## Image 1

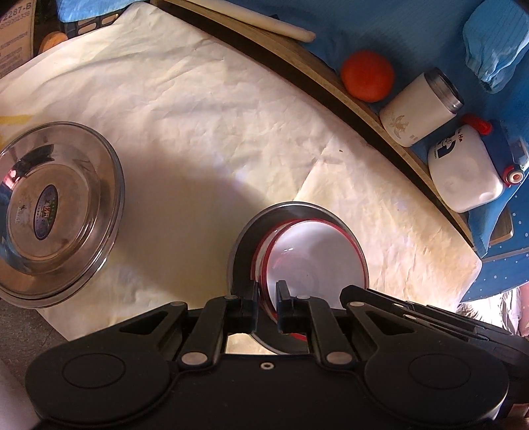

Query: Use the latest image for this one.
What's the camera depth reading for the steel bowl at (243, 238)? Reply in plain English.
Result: It's 16.8cm away.
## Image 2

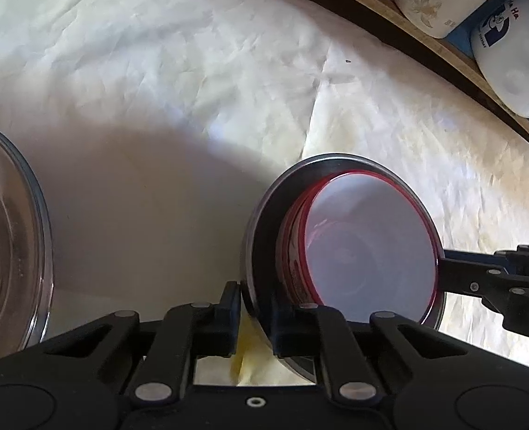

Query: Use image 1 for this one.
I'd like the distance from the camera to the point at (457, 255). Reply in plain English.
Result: Close to 31.7cm.
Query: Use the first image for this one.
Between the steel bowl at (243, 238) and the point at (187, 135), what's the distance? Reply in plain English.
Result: The distance is about 14.1cm.
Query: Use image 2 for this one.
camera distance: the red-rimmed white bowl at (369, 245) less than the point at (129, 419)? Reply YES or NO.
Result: NO
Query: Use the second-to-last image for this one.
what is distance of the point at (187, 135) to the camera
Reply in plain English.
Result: Close to 23.5cm.
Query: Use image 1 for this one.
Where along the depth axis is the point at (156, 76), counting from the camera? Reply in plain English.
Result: It's roughly 24.0cm from the lens.
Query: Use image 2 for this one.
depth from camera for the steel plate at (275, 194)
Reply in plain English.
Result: About 15.7cm.
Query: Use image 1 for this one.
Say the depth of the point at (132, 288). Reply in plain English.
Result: Roughly 17.1cm from the viewpoint.
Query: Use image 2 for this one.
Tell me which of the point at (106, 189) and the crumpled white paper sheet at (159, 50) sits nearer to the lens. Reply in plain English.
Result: Going with the point at (106, 189).
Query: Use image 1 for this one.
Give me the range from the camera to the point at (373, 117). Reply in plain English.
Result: Approximately 27.6cm.
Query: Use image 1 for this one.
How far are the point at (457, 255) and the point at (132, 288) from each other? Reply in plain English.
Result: I get 44.7cm.
